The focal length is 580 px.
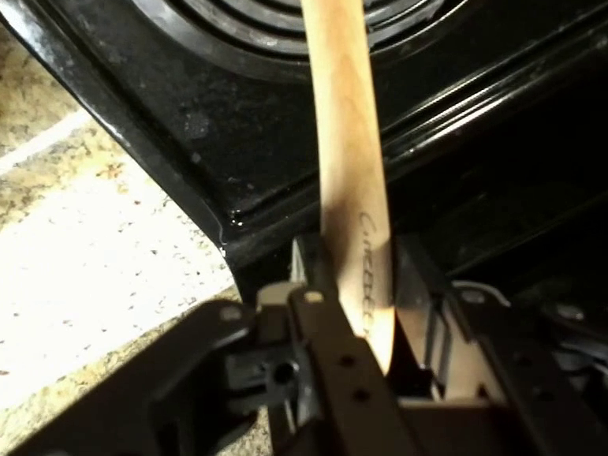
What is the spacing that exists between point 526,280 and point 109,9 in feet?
0.769

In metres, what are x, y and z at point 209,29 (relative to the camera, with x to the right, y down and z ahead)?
(-0.045, -0.094, 0.269)

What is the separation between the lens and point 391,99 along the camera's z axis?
0.340 meters

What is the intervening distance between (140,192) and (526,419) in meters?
0.349

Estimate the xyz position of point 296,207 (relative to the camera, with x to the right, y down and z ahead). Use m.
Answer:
(-0.005, -0.013, 0.362)

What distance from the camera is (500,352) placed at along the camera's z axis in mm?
103

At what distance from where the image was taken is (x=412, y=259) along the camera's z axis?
15.3 cm

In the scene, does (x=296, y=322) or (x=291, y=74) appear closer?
(x=296, y=322)

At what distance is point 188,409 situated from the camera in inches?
3.99

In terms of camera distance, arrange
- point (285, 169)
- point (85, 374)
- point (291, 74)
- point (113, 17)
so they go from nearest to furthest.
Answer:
point (113, 17), point (291, 74), point (285, 169), point (85, 374)

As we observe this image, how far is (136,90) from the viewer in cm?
28.5

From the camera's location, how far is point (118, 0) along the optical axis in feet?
0.826

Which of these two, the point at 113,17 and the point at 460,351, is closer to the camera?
the point at 460,351

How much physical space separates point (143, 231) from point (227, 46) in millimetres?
192

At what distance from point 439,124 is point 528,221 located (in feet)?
0.252

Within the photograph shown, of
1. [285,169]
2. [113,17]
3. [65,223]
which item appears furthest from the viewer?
[65,223]

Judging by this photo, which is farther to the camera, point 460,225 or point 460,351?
point 460,225

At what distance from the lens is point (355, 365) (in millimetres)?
98

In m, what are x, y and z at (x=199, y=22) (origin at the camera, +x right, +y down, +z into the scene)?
(-0.049, -0.096, 0.265)

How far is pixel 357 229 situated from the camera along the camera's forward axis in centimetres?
15.9

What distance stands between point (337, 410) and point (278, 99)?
250 mm

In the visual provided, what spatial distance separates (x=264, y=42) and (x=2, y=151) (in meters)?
0.185

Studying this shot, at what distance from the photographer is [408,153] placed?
35.2 cm
